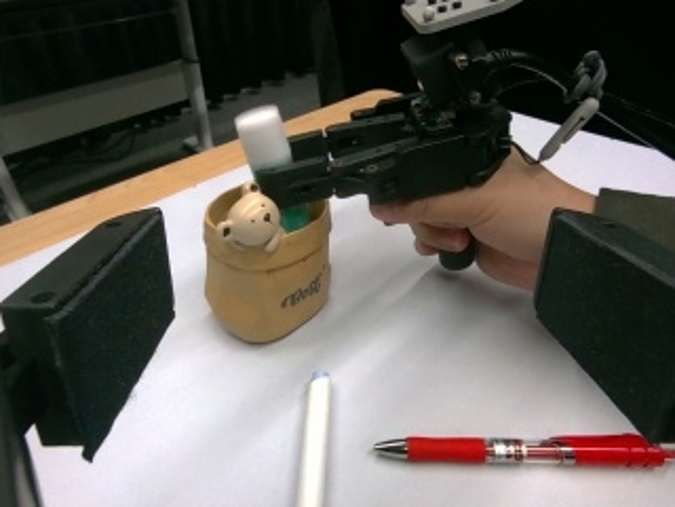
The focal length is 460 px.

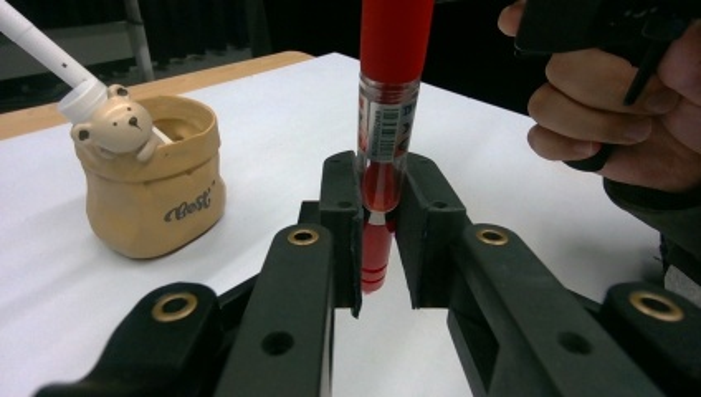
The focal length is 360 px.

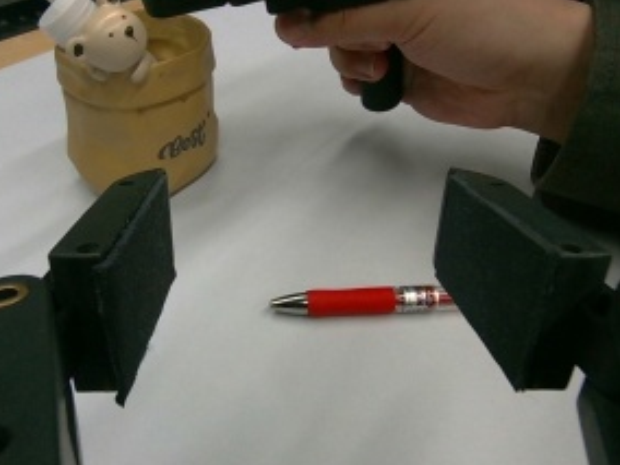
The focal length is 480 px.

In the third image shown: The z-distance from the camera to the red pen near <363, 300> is 21.1 cm.
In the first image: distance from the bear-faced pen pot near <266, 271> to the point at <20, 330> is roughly 19.4 cm
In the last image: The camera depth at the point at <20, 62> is 40.0 cm.
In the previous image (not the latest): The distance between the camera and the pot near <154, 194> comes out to 20.2 cm.
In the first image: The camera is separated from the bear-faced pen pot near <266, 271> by 25.8 cm.
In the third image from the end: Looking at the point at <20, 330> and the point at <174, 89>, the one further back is the point at <174, 89>.
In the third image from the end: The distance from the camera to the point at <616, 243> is 8.4 cm.
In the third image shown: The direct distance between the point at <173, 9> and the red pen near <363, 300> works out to 15.9 cm.
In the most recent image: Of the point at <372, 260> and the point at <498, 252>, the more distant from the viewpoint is the point at <372, 260>.
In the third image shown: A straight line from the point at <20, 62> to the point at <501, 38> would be 39.5 cm long.
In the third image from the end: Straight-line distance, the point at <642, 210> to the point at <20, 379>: 27.8 cm.
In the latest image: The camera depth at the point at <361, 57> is 24.3 cm.
